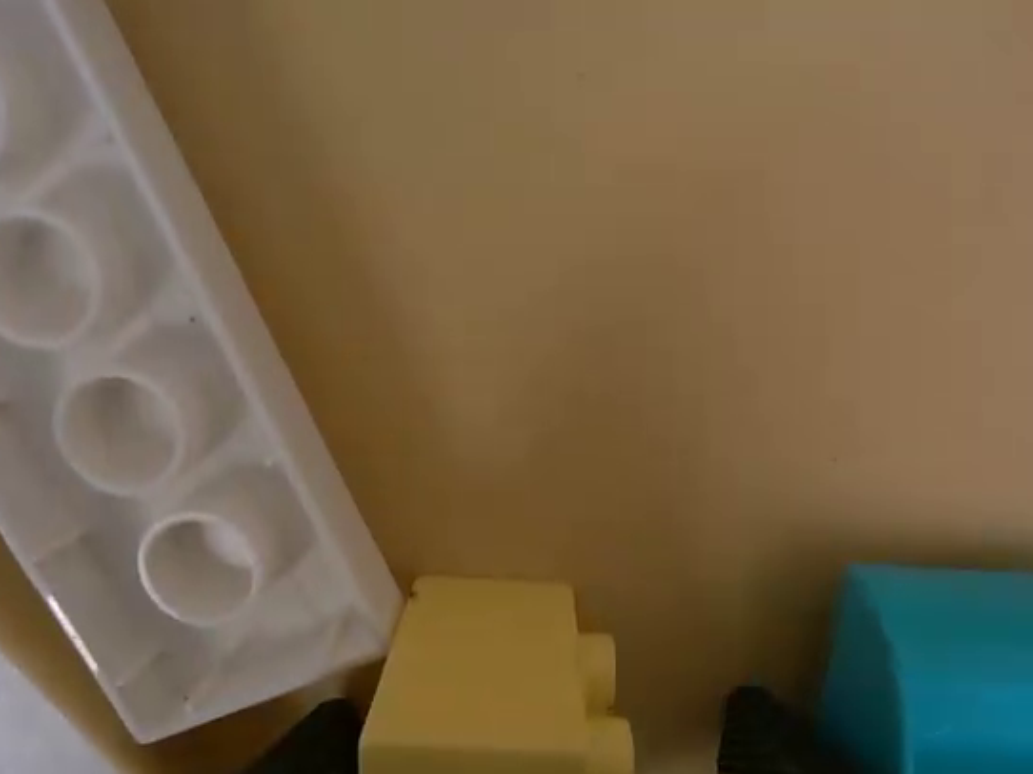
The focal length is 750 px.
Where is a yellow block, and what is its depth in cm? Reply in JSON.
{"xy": [471, 746], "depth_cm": 6.1}
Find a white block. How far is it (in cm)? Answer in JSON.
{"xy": [121, 431], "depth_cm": 7.6}
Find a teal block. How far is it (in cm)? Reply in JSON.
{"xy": [1001, 668], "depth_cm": 7.5}
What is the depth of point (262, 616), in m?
0.08
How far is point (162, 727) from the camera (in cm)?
8.2
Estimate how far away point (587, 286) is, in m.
0.08
